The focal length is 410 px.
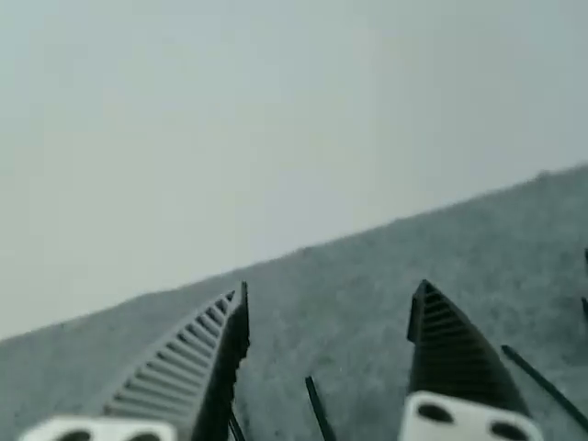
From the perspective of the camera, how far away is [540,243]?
1.334 feet

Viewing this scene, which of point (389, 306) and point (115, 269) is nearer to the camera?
point (389, 306)

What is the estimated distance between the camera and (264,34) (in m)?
0.391

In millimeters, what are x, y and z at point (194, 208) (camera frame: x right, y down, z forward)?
(-104, -15, 439)

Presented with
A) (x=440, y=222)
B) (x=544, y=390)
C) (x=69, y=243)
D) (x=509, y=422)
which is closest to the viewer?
(x=509, y=422)

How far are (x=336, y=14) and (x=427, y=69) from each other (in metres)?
0.115

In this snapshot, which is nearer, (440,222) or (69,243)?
(69,243)

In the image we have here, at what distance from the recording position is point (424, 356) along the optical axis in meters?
0.093

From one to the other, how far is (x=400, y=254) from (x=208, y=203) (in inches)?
8.31

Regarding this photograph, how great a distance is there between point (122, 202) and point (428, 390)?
0.395m

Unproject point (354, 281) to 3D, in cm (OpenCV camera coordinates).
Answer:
(6.2, 6.0, 41.2)

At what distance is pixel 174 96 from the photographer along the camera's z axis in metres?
0.393

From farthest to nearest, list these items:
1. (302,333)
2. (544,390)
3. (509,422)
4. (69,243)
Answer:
(69,243), (302,333), (544,390), (509,422)

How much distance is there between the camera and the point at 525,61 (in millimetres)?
462

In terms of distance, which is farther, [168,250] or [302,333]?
[168,250]

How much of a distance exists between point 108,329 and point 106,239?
92 millimetres

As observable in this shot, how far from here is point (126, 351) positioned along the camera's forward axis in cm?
38.7

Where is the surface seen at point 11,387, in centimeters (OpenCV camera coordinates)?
(-25.5, 15.0, 37.5)

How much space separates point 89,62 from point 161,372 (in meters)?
0.362

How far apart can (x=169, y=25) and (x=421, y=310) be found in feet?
1.178

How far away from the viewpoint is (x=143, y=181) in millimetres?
417

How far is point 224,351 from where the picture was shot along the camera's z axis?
3.69 inches

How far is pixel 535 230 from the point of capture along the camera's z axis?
0.429 m
